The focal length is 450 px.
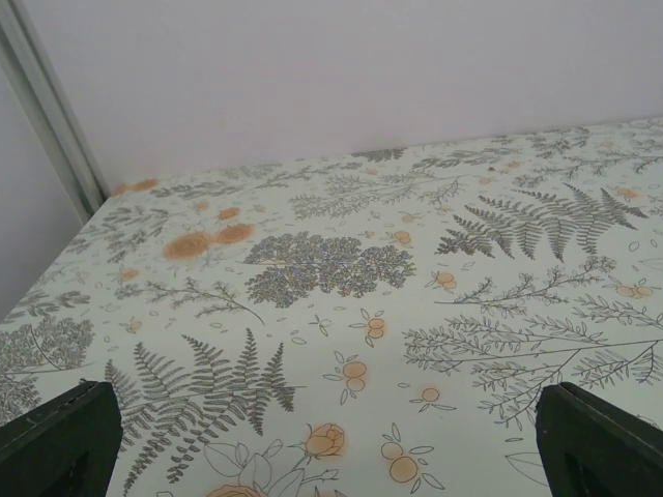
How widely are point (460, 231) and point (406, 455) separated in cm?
18.5

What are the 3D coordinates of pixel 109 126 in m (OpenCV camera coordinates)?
(-0.238, -0.130, 0.471)

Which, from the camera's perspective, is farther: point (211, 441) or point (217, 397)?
point (217, 397)

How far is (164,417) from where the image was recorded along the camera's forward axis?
237 mm

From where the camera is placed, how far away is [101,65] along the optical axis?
0.433 m

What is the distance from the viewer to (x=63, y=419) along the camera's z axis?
3.05 inches

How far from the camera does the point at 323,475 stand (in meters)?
0.201

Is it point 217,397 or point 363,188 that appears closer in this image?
point 217,397

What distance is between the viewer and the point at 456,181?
40.7 centimetres

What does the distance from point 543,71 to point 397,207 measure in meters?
0.213

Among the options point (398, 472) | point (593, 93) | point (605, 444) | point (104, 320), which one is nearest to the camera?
point (605, 444)

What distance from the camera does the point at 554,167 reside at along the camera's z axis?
0.405m

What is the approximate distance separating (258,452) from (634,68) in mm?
483

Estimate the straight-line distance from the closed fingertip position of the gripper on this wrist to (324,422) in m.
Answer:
0.138

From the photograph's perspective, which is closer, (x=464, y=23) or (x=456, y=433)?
(x=456, y=433)

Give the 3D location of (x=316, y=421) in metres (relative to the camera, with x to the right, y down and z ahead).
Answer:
(-0.008, 0.087, 0.223)

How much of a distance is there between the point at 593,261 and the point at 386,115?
0.253 meters

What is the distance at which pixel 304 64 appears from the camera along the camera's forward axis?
1.428 feet

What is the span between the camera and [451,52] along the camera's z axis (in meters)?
0.429

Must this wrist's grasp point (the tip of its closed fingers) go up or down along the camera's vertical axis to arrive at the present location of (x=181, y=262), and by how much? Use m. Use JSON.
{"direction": "up", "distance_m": 0.023}

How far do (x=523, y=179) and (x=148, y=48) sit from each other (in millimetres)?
370

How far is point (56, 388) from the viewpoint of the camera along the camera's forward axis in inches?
10.34

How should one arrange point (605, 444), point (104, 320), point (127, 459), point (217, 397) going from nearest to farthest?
point (605, 444) → point (127, 459) → point (217, 397) → point (104, 320)

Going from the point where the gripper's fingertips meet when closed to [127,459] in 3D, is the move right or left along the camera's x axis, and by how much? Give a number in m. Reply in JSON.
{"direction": "left", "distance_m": 0.100}

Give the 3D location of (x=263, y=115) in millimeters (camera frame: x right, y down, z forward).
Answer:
(-71, -139, 466)

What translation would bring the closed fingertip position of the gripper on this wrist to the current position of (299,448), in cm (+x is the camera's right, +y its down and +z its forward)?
(-1.4, 6.1, 11.7)

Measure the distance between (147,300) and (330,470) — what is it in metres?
0.190
